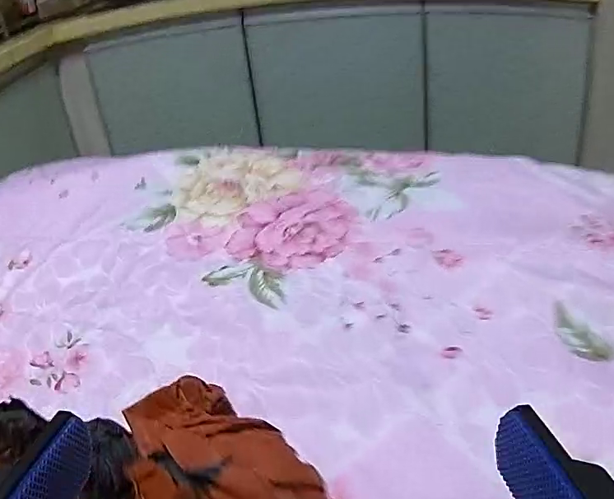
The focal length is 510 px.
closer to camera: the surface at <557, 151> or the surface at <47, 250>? The surface at <47, 250>
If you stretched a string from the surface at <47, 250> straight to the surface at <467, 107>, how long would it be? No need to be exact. 93 cm
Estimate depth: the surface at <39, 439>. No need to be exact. 9 cm
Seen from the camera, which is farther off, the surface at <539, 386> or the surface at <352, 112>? The surface at <352, 112>
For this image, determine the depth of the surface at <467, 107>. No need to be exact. 103 cm
